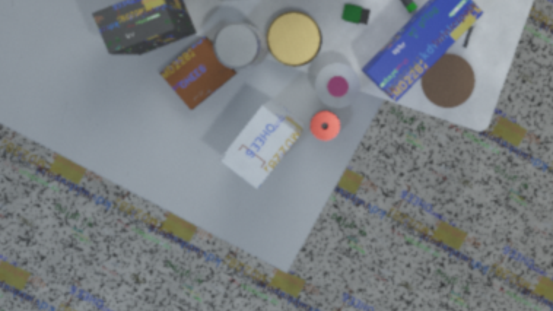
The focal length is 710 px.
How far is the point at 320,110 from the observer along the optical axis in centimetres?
112.5

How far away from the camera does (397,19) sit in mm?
1095

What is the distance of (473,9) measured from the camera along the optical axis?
35.04 inches

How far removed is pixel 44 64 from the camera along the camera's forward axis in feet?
3.779

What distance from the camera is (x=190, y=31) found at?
3.526 feet
